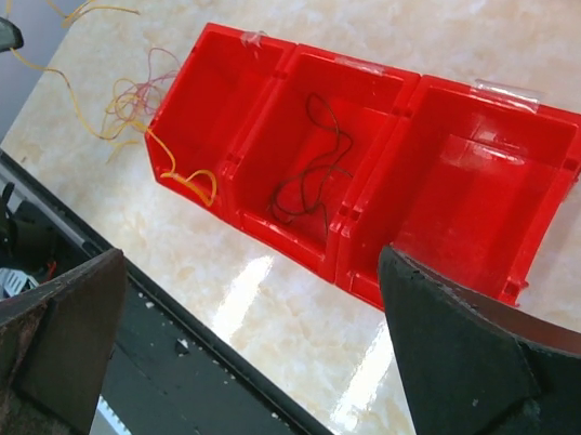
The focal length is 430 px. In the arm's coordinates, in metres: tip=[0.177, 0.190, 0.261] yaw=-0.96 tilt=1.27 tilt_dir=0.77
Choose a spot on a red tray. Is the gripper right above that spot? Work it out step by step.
Red tray: at (452, 175)
Where the gripper would land: (386, 315)
Gap right in the image ≈ 0.069 m
Gap up in the image ≈ 0.115 m
Image right, in the arm's axes = (cos(yaw), sin(yaw)) = (cos(-0.96), sin(-0.96)) = (0.574, -0.819)
Image up, in the arm's axes = (-sin(yaw), cos(yaw)) = (0.819, 0.574)
Move = gap right × image right + gap up × image up = 0.069 × (0.574, -0.819) + 0.115 × (0.819, 0.574) = (0.134, 0.009) m
Target = tip + move = (0.177, 0.190) + (0.134, 0.009) = (0.311, 0.199) m
Length of the move = √(0.134² + 0.009²) = 0.134 m
Lined up (within 0.02 m)? 0.134 ≥ 0.02, so no
